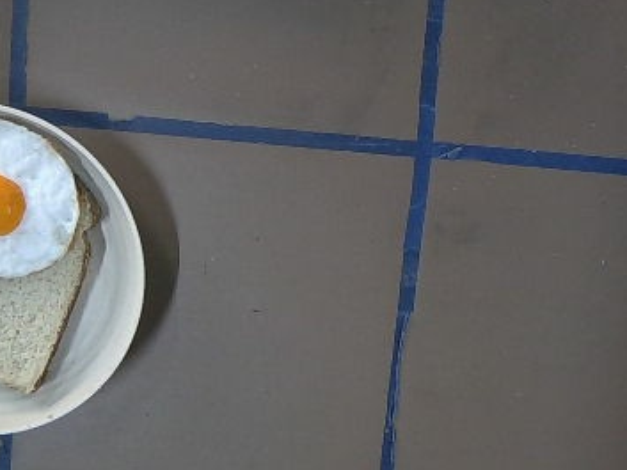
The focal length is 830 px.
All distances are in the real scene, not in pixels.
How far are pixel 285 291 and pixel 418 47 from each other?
0.169m

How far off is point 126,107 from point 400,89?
16.3 centimetres

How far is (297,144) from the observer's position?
19.57 inches

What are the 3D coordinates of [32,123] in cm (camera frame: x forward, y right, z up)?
(48.1, -16.0, 6.4)

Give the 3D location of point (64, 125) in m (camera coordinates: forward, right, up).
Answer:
(0.502, -0.149, 0.066)

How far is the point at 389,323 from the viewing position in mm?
513

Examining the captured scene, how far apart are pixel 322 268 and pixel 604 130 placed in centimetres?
19.0

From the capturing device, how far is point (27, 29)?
492 mm

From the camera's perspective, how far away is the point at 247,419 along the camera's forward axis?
0.527 metres

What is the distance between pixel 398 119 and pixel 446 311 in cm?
12.2

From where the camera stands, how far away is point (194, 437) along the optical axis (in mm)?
531

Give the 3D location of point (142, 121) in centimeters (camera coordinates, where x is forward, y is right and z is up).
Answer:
(49.9, -10.2, 6.8)

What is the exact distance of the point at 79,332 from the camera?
0.517 meters

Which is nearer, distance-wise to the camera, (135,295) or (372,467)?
(135,295)

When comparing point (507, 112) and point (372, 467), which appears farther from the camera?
point (372, 467)

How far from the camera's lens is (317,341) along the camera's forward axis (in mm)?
517

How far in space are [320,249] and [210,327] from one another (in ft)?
0.277

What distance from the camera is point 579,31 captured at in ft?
1.572

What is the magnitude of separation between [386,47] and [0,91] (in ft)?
0.756

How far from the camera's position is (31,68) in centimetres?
49.6
